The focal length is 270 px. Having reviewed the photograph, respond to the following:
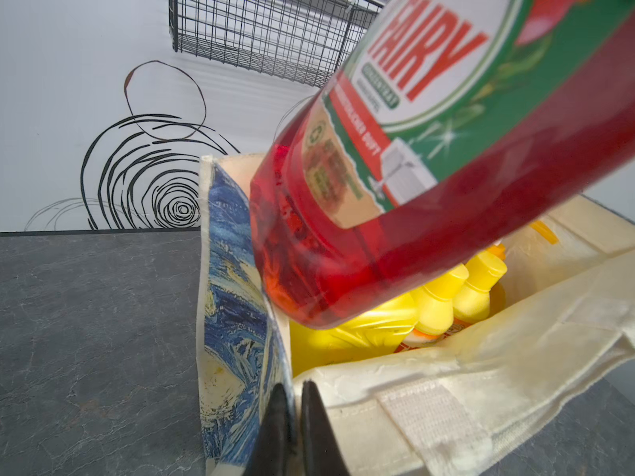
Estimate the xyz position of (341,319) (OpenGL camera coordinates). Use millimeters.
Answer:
(8, -26, -92)

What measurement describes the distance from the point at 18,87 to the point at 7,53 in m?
0.04

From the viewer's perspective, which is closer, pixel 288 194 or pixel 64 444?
pixel 288 194

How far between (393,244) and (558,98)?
4.0 cm

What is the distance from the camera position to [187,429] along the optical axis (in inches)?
11.06

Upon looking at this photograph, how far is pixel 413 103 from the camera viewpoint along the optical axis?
0.07m

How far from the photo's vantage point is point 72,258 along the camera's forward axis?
0.39m

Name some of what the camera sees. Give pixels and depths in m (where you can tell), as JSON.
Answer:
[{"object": "bag", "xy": [512, 329]}, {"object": "red bottle", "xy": [451, 198], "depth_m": 0.064}]

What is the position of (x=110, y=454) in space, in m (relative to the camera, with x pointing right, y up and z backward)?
(-0.208, -0.203, -0.245)

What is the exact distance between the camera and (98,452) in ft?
0.80

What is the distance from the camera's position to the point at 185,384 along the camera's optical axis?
31.2 centimetres

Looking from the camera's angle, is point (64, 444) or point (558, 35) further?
point (64, 444)

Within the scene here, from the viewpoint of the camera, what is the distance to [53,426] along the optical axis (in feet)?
0.80

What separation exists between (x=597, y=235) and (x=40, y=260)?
688 millimetres

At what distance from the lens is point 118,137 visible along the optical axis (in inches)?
16.47

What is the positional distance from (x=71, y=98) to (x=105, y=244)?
214mm

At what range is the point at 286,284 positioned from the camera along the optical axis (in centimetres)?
9.2

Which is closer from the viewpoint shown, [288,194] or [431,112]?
[431,112]
